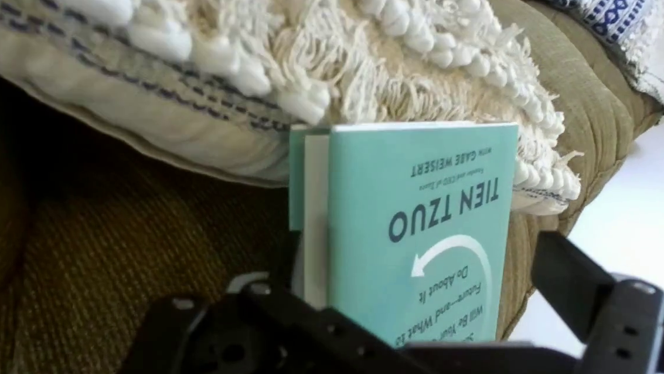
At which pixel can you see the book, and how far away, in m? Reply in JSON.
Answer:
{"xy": [418, 213], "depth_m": 0.197}

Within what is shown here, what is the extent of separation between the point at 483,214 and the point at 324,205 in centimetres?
11.9

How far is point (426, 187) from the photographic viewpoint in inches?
7.79

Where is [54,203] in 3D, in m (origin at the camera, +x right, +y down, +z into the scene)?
(-0.135, 0.008, 0.210)

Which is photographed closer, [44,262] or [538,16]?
[44,262]

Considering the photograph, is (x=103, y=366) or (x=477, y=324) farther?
(x=477, y=324)

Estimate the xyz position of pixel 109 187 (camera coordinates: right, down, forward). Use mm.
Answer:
(-118, 0, 228)

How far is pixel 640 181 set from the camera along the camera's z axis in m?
1.353

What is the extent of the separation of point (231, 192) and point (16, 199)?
104 millimetres

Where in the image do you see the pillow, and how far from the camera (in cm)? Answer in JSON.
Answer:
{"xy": [330, 71], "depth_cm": 16.4}

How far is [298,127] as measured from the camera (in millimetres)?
167

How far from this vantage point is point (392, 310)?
7.61 inches

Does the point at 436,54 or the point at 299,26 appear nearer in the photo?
the point at 299,26

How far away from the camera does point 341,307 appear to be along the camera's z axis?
17.0 centimetres

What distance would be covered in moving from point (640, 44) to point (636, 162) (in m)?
0.499

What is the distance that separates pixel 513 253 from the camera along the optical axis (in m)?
0.435

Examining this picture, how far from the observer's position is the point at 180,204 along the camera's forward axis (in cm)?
23.7

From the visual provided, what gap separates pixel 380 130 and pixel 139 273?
13.3cm

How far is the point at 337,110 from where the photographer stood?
0.164 m
